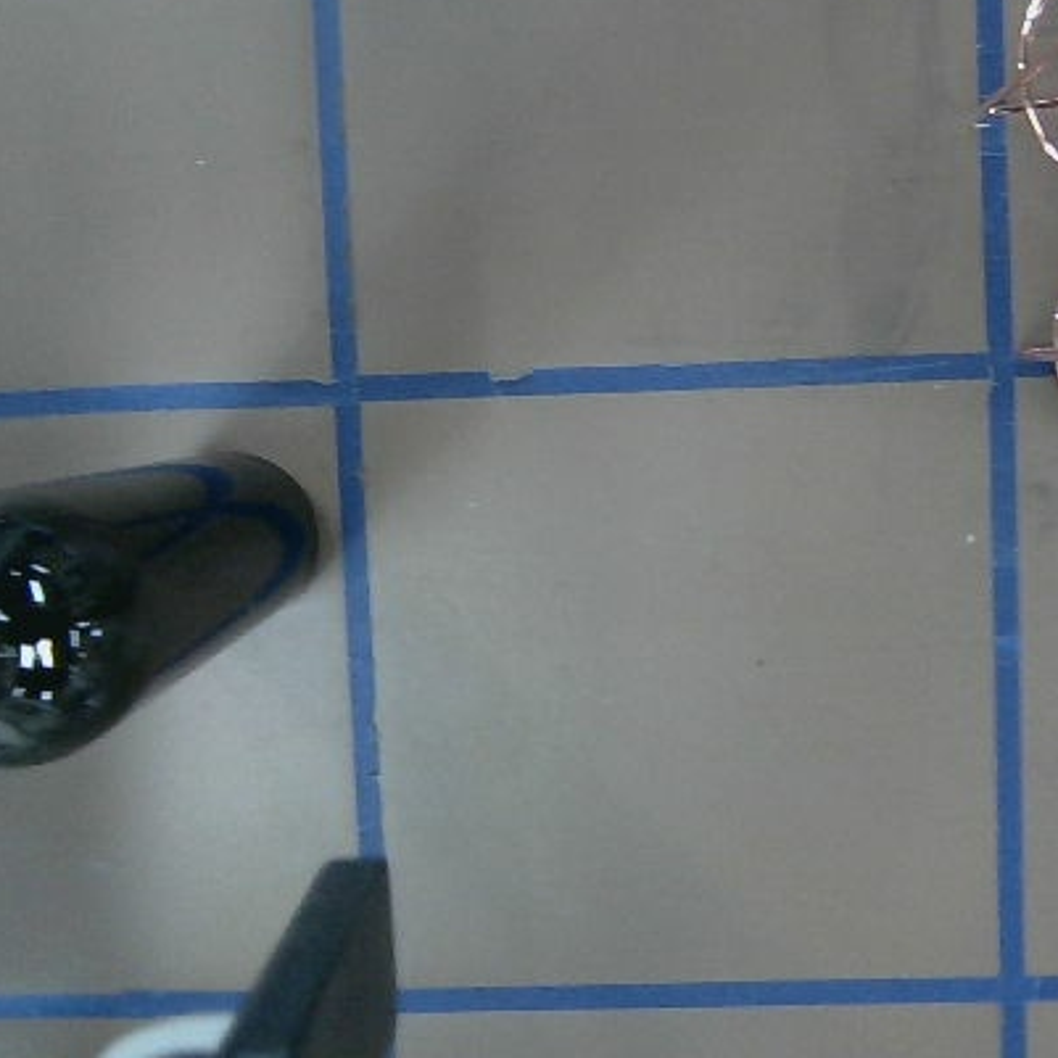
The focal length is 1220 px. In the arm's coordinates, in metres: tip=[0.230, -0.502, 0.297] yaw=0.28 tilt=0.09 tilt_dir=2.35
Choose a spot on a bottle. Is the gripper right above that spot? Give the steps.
Bottle: at (22, 621)
Where the gripper would land: (735, 567)
Error right in the image ≈ -0.174 m
Error up in the image ≈ 0.013 m, ignoring height (the point only appears below the landing spot because of the viewpoint)
Image right, in the arm's axes = (cos(yaw), sin(yaw)) = (cos(0.28), sin(0.28)) = (0.961, 0.276)
Image up, in the arm's axes = (-sin(yaw), cos(yaw)) = (-0.276, 0.961)
Move = error right · image right + error up · image up = -0.174 · (0.961, 0.276) + 0.013 · (-0.276, 0.961) = (-0.171, -0.036) m
Goal = tip + move = (0.230, -0.502) + (-0.171, -0.036) = (0.059, -0.538) m
Distance to move = √((-0.171)² + (-0.036)²) = 0.175 m
Lined up (within 0.02 m)? 0.175 ≥ 0.02, so no
